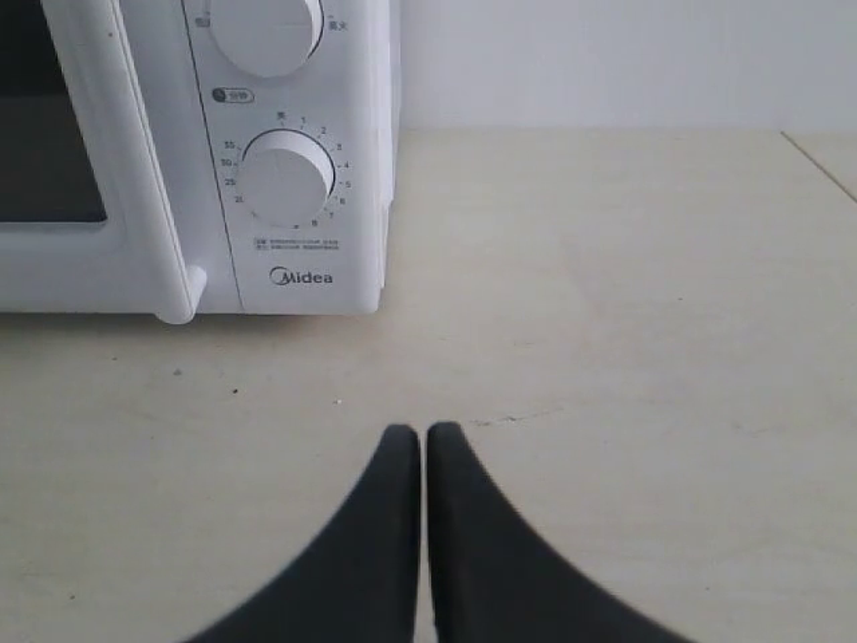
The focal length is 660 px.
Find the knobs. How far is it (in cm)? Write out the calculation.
Pixel: (288, 177)
Opposite edges: (268, 222), (303, 134)
Size in the image = √((303 - 268)² + (222 - 134)²) = 95 px
Physical size ≈ 5.0 cm
Depth = focal length × physical size / size in the image = 660 × 5.0 / 95 = 34.7 cm
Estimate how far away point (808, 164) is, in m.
0.606
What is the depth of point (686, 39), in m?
0.608
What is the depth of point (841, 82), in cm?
63.3
